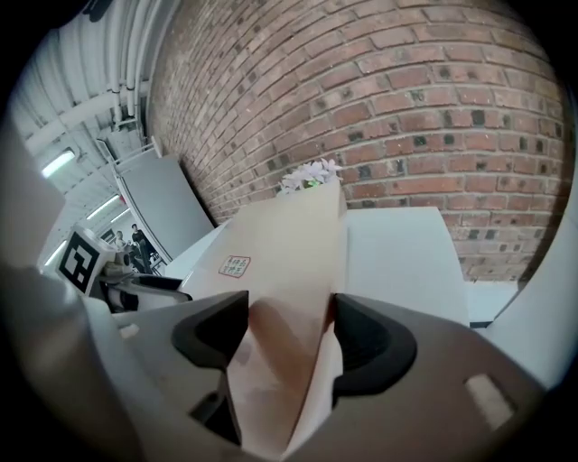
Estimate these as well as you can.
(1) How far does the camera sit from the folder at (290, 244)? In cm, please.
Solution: The depth is 11.9 centimetres.
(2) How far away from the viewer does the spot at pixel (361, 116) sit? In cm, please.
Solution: Maybe 28.3 centimetres.
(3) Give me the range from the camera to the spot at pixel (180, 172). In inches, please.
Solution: Around 38.1 inches.
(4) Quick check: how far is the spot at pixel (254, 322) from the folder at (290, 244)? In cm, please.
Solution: Looks like 6.9 centimetres.
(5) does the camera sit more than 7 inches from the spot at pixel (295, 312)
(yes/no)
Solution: No
